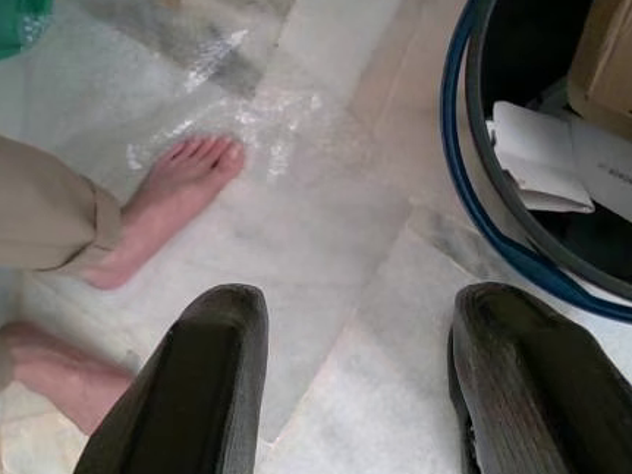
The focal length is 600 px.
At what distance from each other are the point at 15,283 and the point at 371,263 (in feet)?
1.47

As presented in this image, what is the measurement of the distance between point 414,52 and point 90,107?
400mm

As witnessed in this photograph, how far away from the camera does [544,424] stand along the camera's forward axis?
0.06 m

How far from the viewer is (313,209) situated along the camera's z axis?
0.66 m

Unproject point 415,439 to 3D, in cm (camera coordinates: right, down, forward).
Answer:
(10.3, 20.9, 60.8)

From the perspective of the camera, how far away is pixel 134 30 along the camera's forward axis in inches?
29.12

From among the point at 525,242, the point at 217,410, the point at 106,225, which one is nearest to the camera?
the point at 217,410

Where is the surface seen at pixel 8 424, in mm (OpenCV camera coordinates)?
(-380, 231, 724)

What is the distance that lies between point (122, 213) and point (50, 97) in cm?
23.0

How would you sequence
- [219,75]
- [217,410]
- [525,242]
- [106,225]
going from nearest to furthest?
[217,410] < [525,242] < [106,225] < [219,75]

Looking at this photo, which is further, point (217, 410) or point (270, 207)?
point (270, 207)

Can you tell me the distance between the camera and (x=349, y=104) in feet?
2.20

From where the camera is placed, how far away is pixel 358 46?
2.212 ft

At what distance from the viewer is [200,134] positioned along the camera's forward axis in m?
0.70

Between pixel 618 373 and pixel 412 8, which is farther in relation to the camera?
pixel 412 8

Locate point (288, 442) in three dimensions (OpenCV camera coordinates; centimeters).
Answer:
(-3.0, 22.1, 63.5)

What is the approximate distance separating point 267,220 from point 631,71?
0.39 metres

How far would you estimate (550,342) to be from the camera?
0.236 feet

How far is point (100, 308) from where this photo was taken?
0.71 m

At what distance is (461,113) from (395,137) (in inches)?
8.42

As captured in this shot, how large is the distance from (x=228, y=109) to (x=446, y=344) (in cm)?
36.2

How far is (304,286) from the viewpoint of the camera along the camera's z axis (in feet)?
2.15
